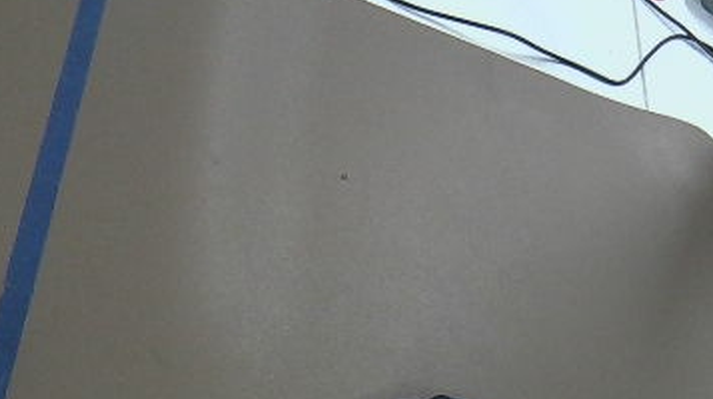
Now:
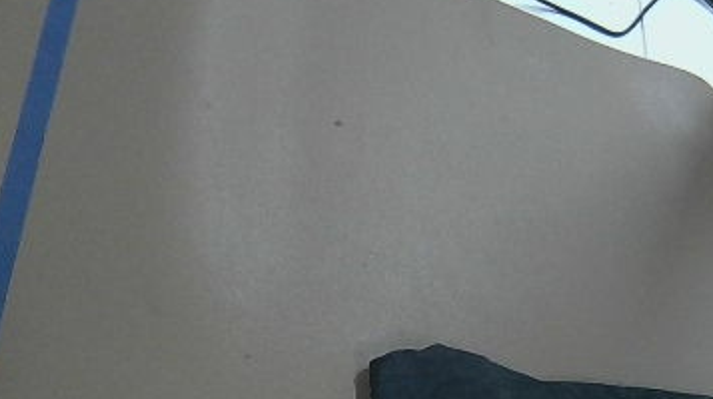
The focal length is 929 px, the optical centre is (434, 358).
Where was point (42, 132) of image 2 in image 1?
[55, 189]
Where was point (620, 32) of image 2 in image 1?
[620, 81]
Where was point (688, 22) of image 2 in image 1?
[687, 71]
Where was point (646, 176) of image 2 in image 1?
[646, 226]
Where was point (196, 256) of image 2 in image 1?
[204, 309]
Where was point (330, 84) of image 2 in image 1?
[336, 139]
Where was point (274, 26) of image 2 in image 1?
[282, 83]
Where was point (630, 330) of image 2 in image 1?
[631, 378]
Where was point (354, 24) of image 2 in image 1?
[359, 80]
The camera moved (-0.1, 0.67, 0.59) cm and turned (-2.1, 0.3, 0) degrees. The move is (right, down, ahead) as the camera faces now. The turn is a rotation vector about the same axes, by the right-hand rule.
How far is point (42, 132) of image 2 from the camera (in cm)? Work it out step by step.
In image 1: (55, 189)
Lens distortion: small
Without the rotation = (55, 189) rotated by (2.1, -0.3, 0) degrees = (46, 153)
Shift in y = 153 - 132 = 21 px
Pixels from centre = 153 - 358 = -205 px
Depth = (focal length * move down - pixels from centre * move ahead) / shift = (929 * 0.67 - (-205) * 0.59) / 21 = (622.43 - (-120.95)) / 21 = 743.38 / 21 = 35.4 cm
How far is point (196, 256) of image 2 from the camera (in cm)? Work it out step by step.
In image 1: (204, 309)
Lens distortion: small
Without the rotation = (204, 309) rotated by (2.1, -0.3, 0) degrees = (198, 275)
Shift in y = 275 - 256 = 19 px
Pixels from centre = 275 - 358 = -83 px
Depth = (focal length * move down - pixels from centre * move ahead) / shift = (929 * 0.67 - (-83) * 0.59) / 19 = (622.43 - (-48.97)) / 19 = 671.4 / 19 = 35.3 cm
